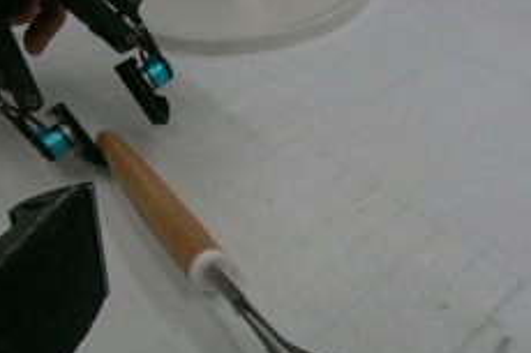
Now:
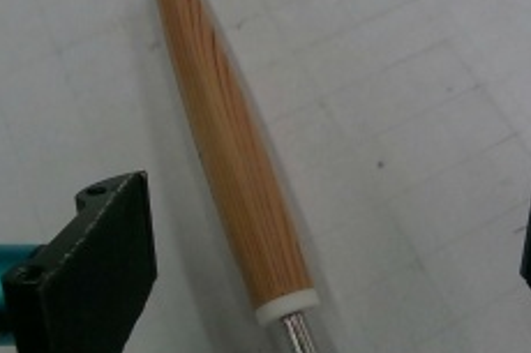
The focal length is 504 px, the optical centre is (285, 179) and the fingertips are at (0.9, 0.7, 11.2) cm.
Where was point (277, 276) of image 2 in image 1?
[196, 244]
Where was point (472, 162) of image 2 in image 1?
[324, 187]
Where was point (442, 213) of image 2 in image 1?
[311, 214]
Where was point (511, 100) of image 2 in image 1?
[340, 154]
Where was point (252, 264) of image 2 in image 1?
[181, 244]
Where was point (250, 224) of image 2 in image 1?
[181, 224]
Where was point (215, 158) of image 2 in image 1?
[152, 206]
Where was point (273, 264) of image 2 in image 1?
[193, 238]
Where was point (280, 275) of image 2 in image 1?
[198, 243]
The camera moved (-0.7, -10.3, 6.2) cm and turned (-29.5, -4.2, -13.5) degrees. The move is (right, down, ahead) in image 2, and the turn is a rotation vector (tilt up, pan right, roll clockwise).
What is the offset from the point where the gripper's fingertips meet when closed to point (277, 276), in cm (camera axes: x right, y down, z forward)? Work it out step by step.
Match in image 1: (196, 244)
Lens distortion: small
With the camera's turn undone = (196, 244) rotated by (29.5, 4.2, 13.5) degrees = (248, -44)
Shift in y = -44 − 276 = -320 px
Pixels from centre = -44 − 179 = -223 px
Depth = (focal length × move down − pixels from centre × move ahead) / shift = (504 × (-10.3) − (-223) × 6.2) / (-320) = (-5191.2 − (-1382.6)) / (-320) = -3808.6 / (-320) = 11.9 cm
Right of the camera = (x − centre x) × depth / focal length = (277 − 285) × 11.9 / 504 = -0.2 cm
Down from the camera = (y − centre y) × depth / focal length = (276 − 179) × 11.9 / 504 = 2.3 cm
From the fingertips = (right, down, depth) − fingertips = (-0.2, 2.3, 11.9) − (0.9, 0.7, 11.2) = (-1.1, 1.6, 0.7) cm
Is that point where the fingertips would close? maybe
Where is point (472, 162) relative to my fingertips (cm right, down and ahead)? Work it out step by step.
Match in image 1: (324, 187)
Lens distortion: small
With the camera's turn undone = (324, 187) rotated by (29.5, 4.2, 13.5) degrees = (400, -78)
Shift in y = -78 − 162 = -240 px
Pixels from centre = -78 − 179 = -257 px
Depth = (focal length × move down − pixels from centre × move ahead) / shift = (504 × (-10.3) − (-257) × 6.2) / (-240) = (-5191.2 − (-1593.4)) / (-240) = -3597.8 / (-240) = 15.0 cm
Right of the camera = (x − centre x) × depth / focal length = (472 − 285) × 15.0 / 504 = 5.6 cm
Down from the camera = (y − centre y) × depth / focal length = (162 − 179) × 15.0 / 504 = -0.5 cm
From the fingertips = (right, down, depth) − fingertips = (5.6, -0.5, 15.0) − (0.9, 0.7, 11.2) = (4.7, -1.2, 3.8) cm
Is that point where the fingertips would close? no
